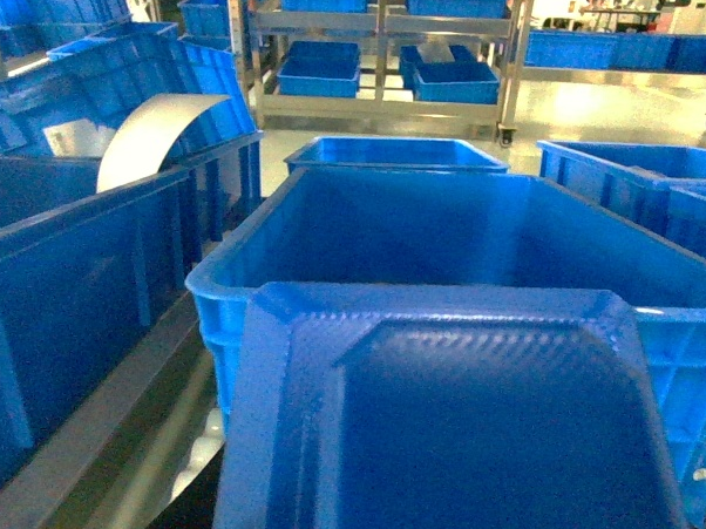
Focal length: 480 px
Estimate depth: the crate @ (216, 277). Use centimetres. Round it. About 26 centimetres
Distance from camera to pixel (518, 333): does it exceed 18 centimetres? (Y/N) N
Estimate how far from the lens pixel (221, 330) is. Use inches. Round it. About 10 inches
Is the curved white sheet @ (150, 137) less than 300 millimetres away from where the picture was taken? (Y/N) N
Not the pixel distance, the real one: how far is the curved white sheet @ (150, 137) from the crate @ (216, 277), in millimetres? About 373 millimetres
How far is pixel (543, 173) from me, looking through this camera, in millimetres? About 995 millimetres
